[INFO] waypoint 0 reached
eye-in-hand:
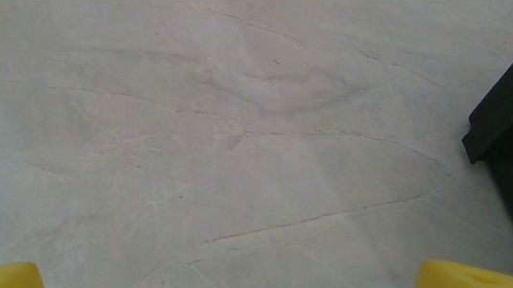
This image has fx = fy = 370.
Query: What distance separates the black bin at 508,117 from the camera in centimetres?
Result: 15.2
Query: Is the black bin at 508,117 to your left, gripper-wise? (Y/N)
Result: N
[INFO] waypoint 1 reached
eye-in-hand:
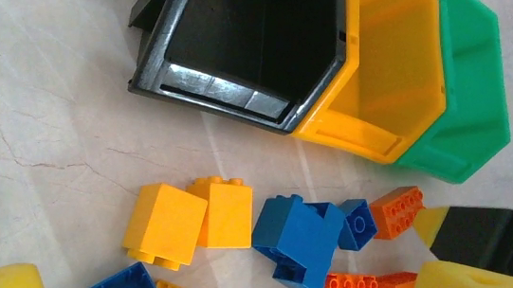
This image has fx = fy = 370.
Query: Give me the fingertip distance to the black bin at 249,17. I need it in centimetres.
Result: 25.0
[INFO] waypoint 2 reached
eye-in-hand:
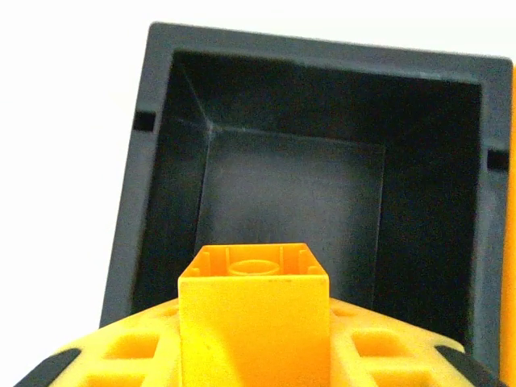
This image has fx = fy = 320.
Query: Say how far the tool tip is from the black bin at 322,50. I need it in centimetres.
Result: 8.6
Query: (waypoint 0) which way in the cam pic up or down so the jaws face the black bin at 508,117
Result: up
